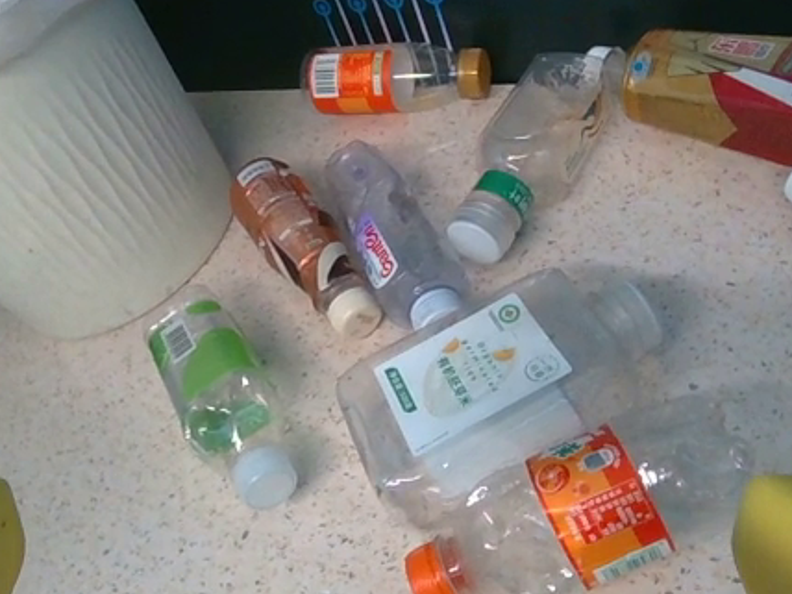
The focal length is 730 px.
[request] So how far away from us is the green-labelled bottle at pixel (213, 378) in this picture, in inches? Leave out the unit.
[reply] 16.4
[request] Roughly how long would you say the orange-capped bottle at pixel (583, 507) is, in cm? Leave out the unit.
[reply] 15.6
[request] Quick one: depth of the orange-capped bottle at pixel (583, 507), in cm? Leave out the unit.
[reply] 29.6
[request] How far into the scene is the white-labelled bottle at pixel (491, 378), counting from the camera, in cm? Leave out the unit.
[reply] 35.8
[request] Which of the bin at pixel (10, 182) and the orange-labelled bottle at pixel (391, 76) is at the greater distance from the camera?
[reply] orange-labelled bottle
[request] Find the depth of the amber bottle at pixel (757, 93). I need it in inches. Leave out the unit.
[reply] 16.1
